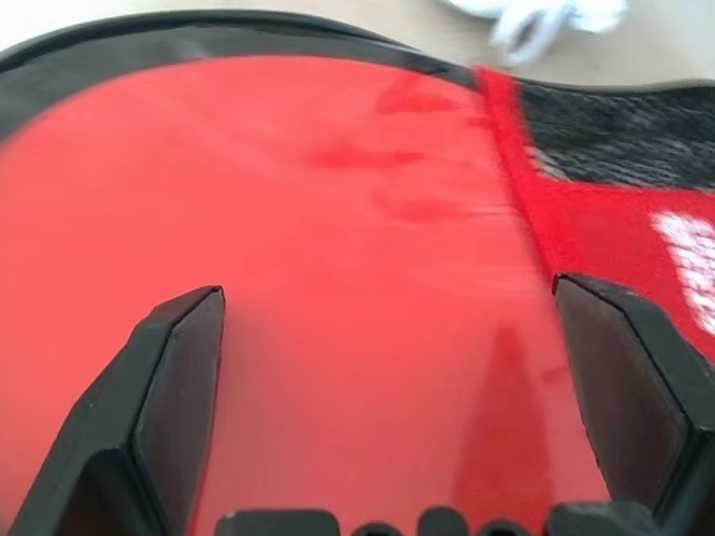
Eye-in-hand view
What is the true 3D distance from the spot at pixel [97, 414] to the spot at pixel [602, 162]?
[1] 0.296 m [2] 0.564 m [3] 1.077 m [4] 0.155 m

[4] 0.155 m

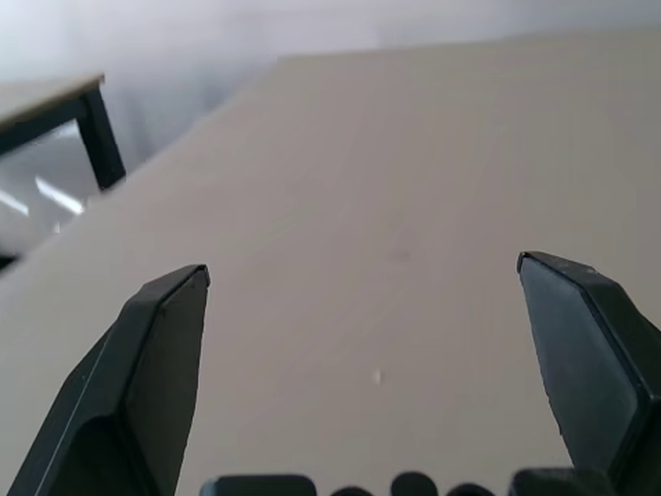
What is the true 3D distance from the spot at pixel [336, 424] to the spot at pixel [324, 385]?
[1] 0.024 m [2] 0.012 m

[1] 0.024 m

